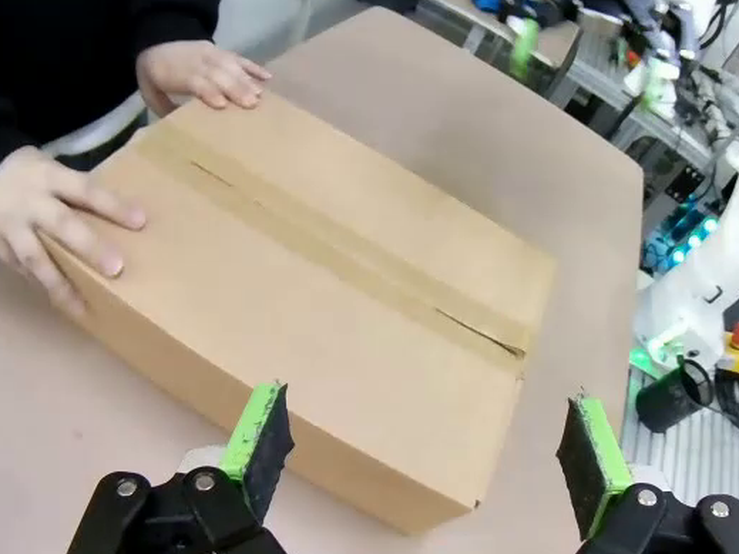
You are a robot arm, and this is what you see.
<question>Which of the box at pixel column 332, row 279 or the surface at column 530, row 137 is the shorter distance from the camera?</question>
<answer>The box at pixel column 332, row 279.</answer>
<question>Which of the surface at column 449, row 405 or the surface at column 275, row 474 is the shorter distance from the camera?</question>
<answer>The surface at column 275, row 474.</answer>
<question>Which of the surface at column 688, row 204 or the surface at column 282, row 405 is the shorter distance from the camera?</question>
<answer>The surface at column 282, row 405.</answer>
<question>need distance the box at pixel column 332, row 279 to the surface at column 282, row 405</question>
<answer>0.217 meters.</answer>
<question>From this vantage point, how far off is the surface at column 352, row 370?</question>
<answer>0.320 meters.</answer>
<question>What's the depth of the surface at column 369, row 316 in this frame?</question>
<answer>0.348 meters.</answer>
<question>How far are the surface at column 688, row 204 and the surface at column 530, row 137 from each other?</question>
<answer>1.467 meters.</answer>
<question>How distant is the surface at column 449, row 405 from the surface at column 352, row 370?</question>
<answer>0.069 meters.</answer>
